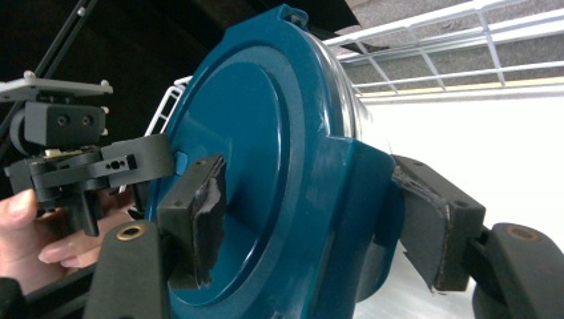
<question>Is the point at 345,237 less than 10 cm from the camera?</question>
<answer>yep</answer>
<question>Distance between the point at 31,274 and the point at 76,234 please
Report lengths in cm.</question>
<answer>3.6 cm</answer>
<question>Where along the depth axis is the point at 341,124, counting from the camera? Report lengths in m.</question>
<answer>0.080 m</answer>
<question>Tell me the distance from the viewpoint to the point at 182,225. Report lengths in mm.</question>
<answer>70 mm</answer>
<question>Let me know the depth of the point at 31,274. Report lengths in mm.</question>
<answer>189 mm</answer>
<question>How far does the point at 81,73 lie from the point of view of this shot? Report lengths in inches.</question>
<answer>37.2 in</answer>
